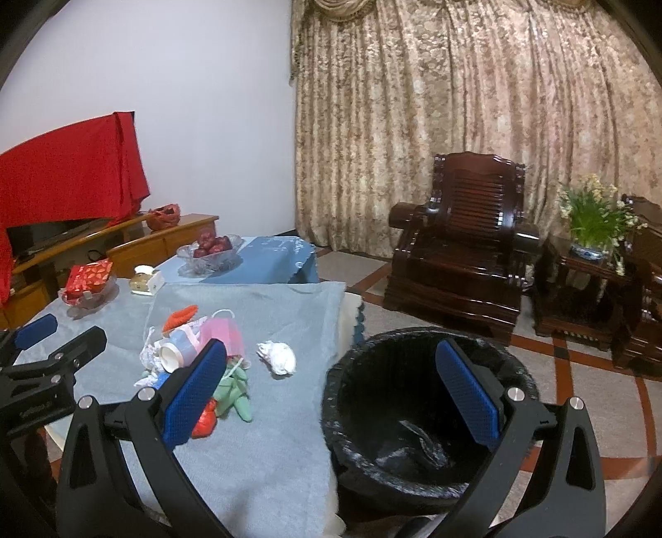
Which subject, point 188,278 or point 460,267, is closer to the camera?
point 188,278

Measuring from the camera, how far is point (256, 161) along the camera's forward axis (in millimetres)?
2202

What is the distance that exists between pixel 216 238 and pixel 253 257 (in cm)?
18.0

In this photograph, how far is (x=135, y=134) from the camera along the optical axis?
3.348 feet

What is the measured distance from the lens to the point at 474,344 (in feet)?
1.32

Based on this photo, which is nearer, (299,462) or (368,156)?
(299,462)

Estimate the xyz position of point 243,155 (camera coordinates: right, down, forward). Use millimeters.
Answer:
(-822, -1063, 2064)

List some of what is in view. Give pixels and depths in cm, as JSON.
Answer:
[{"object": "black-lined trash bin", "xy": [418, 414], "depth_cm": 46.9}]

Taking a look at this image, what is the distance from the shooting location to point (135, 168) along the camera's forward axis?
1078 millimetres

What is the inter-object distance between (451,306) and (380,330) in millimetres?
404

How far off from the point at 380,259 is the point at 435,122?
1.32m

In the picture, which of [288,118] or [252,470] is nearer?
[252,470]

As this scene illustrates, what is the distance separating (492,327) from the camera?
110.3 cm

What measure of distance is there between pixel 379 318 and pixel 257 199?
5.469 feet

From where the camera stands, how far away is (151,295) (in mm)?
661

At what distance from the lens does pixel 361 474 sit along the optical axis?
21.7cm

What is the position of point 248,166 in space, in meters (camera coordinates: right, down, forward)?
(-0.787, -0.974, 2.150)

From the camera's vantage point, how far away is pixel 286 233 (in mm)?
2764
